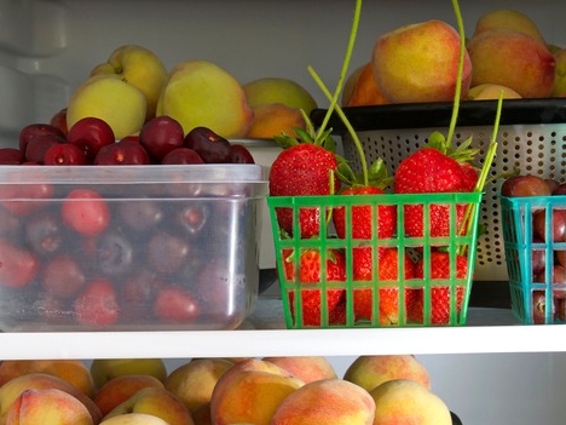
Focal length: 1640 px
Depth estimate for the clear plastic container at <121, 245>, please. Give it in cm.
83.0 centimetres.

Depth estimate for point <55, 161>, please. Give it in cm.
83.2 centimetres.

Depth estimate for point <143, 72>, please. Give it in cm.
99.5 centimetres.

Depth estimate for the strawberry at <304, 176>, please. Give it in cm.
84.7 centimetres.

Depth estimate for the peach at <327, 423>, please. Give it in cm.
83.8 centimetres.

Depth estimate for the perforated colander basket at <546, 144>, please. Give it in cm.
90.6 centimetres.

